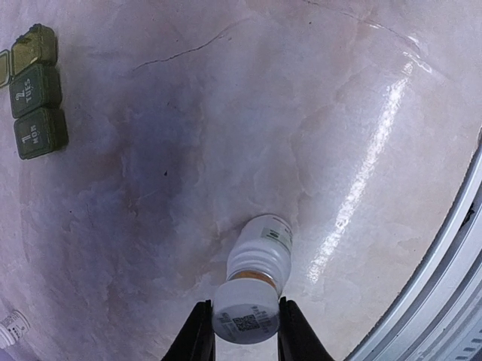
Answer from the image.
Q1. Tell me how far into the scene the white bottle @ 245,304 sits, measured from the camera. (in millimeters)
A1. 78 mm

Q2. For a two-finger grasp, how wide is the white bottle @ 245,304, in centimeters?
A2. 2.4 cm

